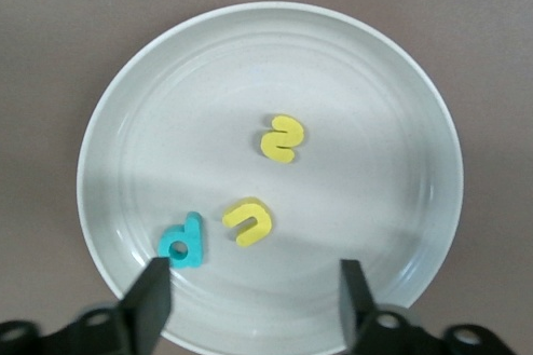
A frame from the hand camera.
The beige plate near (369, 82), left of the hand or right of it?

right

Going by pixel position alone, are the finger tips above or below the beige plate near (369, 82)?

below

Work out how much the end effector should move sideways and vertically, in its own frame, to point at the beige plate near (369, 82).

0.056 metres right and 0.076 metres up

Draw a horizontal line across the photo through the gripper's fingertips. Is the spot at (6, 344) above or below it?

below

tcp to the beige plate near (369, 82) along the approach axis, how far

roughly 0.065 metres

